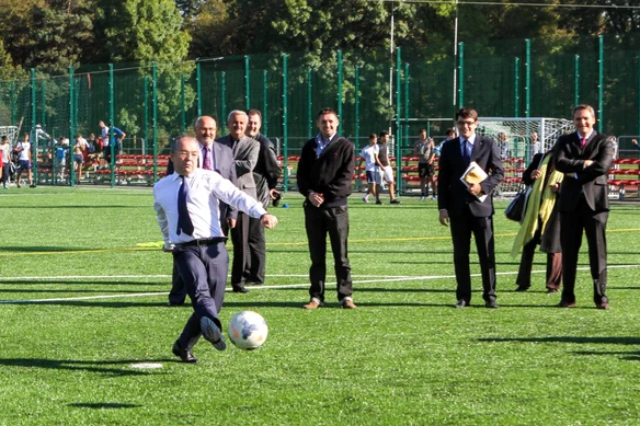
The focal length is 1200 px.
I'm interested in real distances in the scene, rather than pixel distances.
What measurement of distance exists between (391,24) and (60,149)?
27089mm

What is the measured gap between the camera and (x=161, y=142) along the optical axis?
51.0 m

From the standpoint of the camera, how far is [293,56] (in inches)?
1814

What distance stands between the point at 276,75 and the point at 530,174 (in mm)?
33123

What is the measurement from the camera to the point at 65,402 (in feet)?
24.2

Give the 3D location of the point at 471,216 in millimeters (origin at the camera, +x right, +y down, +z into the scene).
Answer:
(1506, 33, 11948)

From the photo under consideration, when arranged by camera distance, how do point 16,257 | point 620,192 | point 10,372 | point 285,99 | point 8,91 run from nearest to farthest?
point 10,372, point 16,257, point 620,192, point 285,99, point 8,91

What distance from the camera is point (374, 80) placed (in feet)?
142

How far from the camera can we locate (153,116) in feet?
158

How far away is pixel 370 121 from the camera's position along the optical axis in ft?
147

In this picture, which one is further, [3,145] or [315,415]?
[3,145]

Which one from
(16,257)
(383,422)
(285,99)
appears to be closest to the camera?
(383,422)

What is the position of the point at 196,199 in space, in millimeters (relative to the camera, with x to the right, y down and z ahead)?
(-892, -95, 8710)

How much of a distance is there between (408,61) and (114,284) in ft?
99.1

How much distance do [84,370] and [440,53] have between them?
59.7 meters

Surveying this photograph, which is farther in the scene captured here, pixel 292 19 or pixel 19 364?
pixel 292 19

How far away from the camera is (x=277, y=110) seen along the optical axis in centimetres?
4515

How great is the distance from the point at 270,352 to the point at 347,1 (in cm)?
7085

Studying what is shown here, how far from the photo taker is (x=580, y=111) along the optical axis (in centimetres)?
1190

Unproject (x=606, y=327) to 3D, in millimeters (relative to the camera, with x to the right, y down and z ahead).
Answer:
(2455, 986, 10311)

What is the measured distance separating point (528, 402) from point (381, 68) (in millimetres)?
37344

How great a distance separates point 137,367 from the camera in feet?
27.9

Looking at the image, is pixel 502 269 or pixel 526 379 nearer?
pixel 526 379
